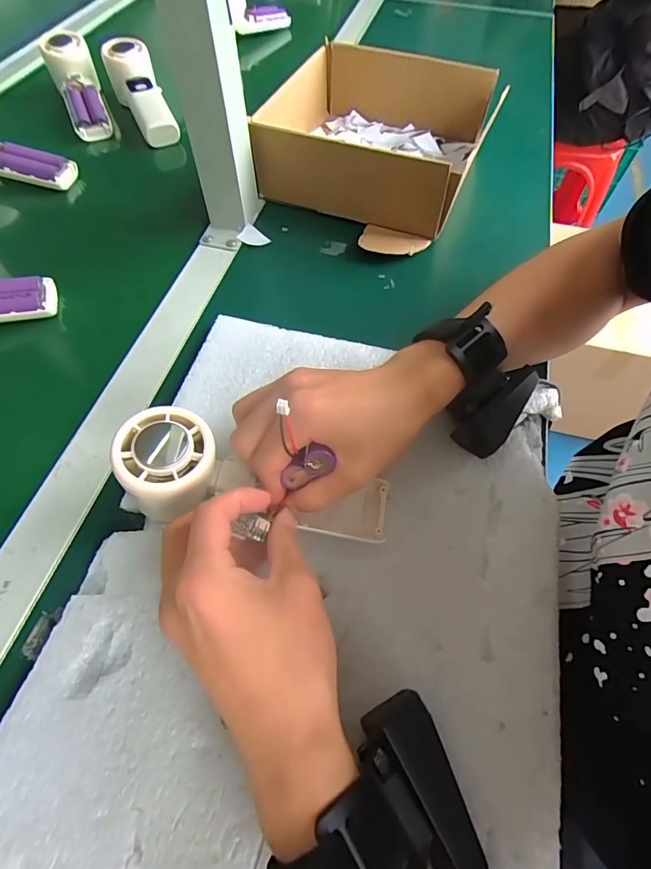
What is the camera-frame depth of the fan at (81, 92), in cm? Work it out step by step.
Edges: (56, 29), (98, 141)
Physical size across the line of sight ≈ 15.3 cm
Apparent size = √((98 − 56)² + (141 − 29)²) = 120 px
Focal length ≈ 420 px
Depth = focal length × physical size / apparent size = 420 × 15.3 / 120 = 53.5 cm
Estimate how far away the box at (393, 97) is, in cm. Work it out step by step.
Edges: (249, 120), (473, 161)
Physical size across the line of sight ≈ 24.3 cm
Apparent size = √((473 − 249)² + (161 − 120)²) = 228 px
Depth = focal length × physical size / apparent size = 420 × 24.3 / 228 = 44.8 cm
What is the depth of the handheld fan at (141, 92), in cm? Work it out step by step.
Edges: (115, 37), (161, 148)
Physical size across the line of sight ≈ 15.2 cm
Apparent size = √((161 − 115)² + (148 − 37)²) = 120 px
Depth = focal length × physical size / apparent size = 420 × 15.2 / 120 = 53.2 cm
